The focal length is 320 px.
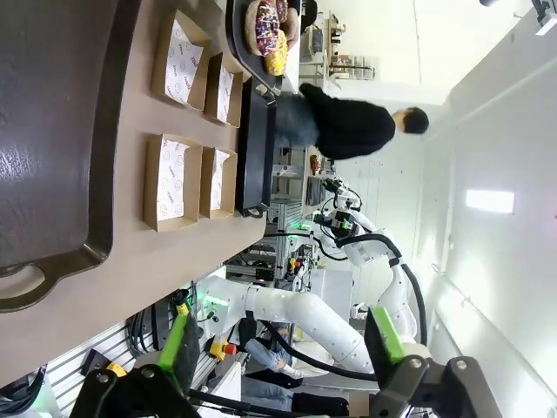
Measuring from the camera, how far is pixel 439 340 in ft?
11.972

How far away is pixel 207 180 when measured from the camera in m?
0.605

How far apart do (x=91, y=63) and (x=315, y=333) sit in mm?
914

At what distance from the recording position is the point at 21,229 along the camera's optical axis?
230mm

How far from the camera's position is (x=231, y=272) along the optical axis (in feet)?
8.676

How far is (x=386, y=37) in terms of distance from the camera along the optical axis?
12.268 feet

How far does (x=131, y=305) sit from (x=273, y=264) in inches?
85.77

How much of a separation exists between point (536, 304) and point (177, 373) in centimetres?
284.0

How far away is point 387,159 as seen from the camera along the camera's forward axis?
4.719 meters

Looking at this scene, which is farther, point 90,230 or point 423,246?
point 423,246

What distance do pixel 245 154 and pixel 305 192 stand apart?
193.2 centimetres

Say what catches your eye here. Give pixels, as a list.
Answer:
- donuts (265, 26)

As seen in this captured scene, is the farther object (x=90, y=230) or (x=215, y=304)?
(x=215, y=304)

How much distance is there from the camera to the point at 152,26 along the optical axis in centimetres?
39.3

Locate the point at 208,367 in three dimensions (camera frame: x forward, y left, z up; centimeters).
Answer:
(105.8, 25.9, -57.3)

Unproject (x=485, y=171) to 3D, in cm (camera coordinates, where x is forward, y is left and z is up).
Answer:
(307.1, -238.5, 48.8)

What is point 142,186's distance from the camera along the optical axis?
433mm

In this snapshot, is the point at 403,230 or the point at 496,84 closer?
the point at 496,84
